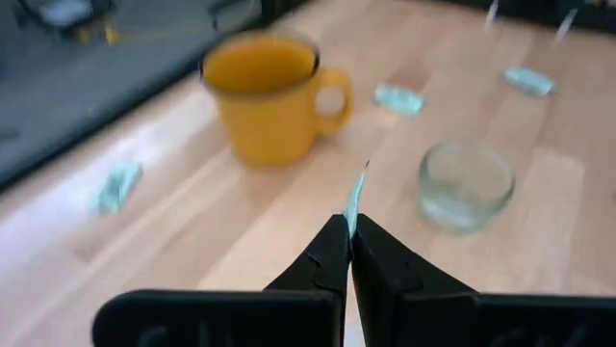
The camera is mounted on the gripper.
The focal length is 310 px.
Would a block dropped immediately to the image-left of the cup located at (467, 181) crowd the space between the cup located at (467, 181) and the yellow mug located at (264, 76)? -> yes
If the cup located at (467, 181) were nudged slightly leftward in the image, would it get farther sideways from the yellow mug located at (264, 76)? -> no
If this photo were flipped upside down, would the cup located at (467, 181) appear above the yellow mug located at (264, 76)? -> yes
